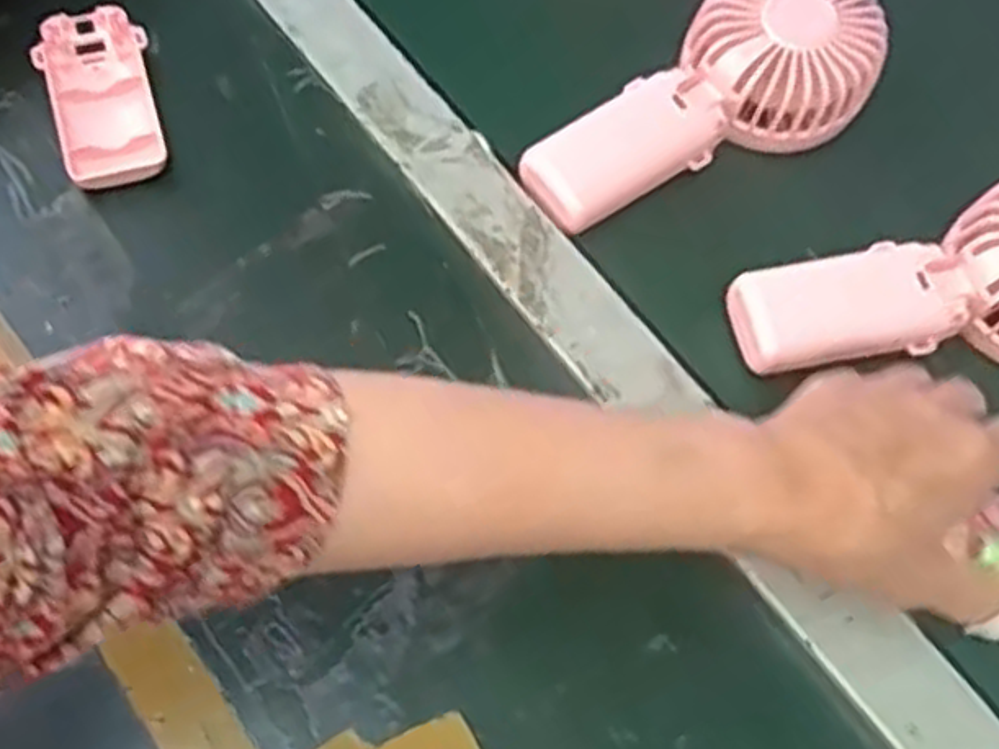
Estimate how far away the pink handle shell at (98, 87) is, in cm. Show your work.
Opposite edges: (82, 13), (116, 189)
Actual size ≈ 8.4 cm
Size in the image = √((116 − 82)² + (189 − 13)²) = 179 px
Focal length ≈ 1060 px
Depth = focal length × actual size / size in the image = 1060 × 8.4 / 179 = 49.7 cm
